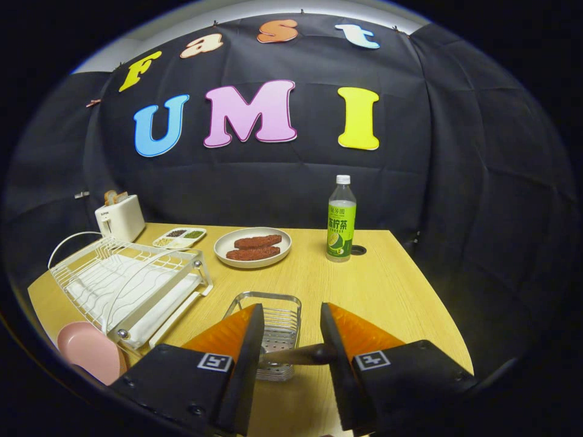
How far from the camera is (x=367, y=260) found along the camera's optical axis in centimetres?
42.8

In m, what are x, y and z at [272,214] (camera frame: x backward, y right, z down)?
(-0.723, -0.068, -0.017)

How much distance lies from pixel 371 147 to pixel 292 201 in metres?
0.373

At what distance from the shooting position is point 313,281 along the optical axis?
1.205ft

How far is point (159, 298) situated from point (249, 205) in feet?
1.750

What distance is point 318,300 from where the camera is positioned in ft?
1.021

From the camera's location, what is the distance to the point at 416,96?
54.9cm

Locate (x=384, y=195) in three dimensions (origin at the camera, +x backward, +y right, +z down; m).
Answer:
(-0.696, 0.351, -0.105)

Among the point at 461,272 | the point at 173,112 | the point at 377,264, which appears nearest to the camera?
the point at 377,264

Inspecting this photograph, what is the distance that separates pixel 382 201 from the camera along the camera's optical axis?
2.310 feet

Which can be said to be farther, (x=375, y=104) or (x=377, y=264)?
(x=375, y=104)

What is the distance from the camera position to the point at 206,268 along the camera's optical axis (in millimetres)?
344

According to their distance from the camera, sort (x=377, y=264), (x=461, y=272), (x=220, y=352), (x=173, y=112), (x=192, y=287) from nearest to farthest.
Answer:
(x=220, y=352) < (x=192, y=287) < (x=377, y=264) < (x=461, y=272) < (x=173, y=112)

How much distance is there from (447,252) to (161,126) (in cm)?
128.9

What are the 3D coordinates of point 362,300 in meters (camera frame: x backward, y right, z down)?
(-0.297, 0.121, 0.160)

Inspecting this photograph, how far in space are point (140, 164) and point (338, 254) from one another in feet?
2.912

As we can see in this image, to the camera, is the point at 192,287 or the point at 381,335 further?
the point at 192,287

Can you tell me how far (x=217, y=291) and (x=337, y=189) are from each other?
1.114 ft

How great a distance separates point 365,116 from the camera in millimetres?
601

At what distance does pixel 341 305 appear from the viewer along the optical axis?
0.961ft

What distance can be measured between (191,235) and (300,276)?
39.0 centimetres

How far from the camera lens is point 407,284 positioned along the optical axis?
32.0cm

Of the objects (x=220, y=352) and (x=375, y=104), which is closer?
(x=220, y=352)
